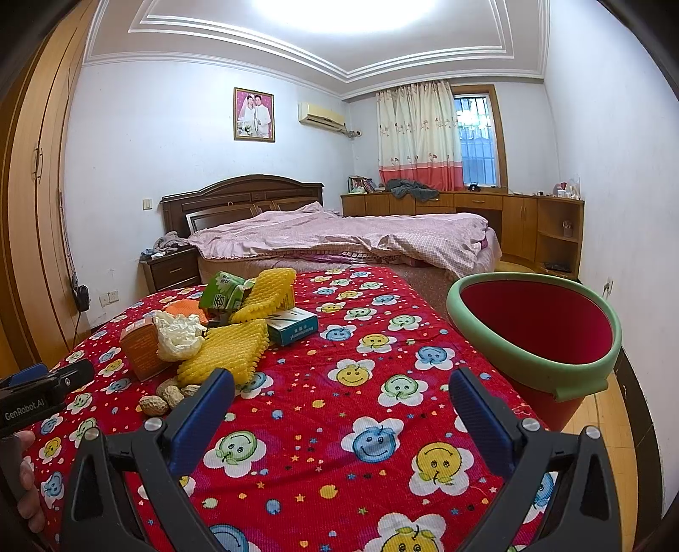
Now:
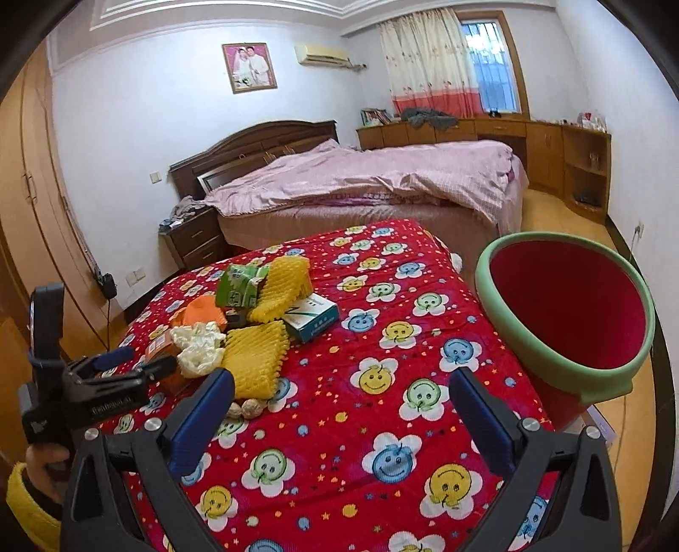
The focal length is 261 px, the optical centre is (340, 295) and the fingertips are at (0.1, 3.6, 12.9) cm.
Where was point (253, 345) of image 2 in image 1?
[233, 338]
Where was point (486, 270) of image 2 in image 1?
[457, 295]
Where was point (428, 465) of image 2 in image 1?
[412, 444]
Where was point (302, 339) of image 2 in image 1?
[282, 341]
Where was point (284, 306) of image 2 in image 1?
[268, 309]
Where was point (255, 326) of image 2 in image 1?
[237, 324]
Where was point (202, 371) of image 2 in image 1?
[178, 352]
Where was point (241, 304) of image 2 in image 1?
[225, 307]
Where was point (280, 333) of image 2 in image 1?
[262, 330]
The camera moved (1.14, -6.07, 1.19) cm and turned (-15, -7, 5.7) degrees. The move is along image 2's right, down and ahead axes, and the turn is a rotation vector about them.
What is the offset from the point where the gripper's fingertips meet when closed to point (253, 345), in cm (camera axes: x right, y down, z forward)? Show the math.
Same point in image 1: (233, 338)
Lens distortion: small
With the camera's turn undone = (233, 338) rotated by (15, 7, -5.7) degrees = (271, 277)
Parallax in y = 277 - 345 = -68 px
Pixels from centre = 277 - 295 = -18 px
Depth = (focal length * move down - pixels from centre * move ahead) / parallax = (261 * (-6.07) - (-18) * 1.19) / (-68) = (-1584.27 - (-21.42)) / (-68) = -1562.85 / (-68) = 23.0 cm
Right of the camera: about -8.1 cm
Down from the camera: about 4.6 cm
Offset = (right, down, depth) - fingertips = (-8.1, 4.6, 23.0) - (0.1, 3.6, 12.9) = (-8.2, 1.0, 10.1) cm
Is that point where the fingertips would close? no
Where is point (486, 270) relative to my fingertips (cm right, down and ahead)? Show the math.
Same point in image 1: (457, 295)
Lens distortion: large, but it mostly cancels out here
With the camera's turn undone = (457, 295) rotated by (15, 7, -5.7) degrees = (500, 208)
Parallax in y = 208 - 270 = -62 px
Pixels from centre = 208 - 295 = -87 px
Depth = (focal length * move down - pixels from centre * move ahead) / parallax = (261 * (-6.07) - (-87) * 1.19) / (-62) = (-1584.27 - (-103.53)) / (-62) = -1480.74 / (-62) = 23.9 cm
Right of the camera: about 15.0 cm
Down from the camera: about -2.6 cm
Offset = (right, down, depth) - fingertips = (15.0, -2.6, 23.9) - (0.1, 3.6, 12.9) = (14.9, -6.2, 11.0) cm
Is that point where the fingertips would close? no
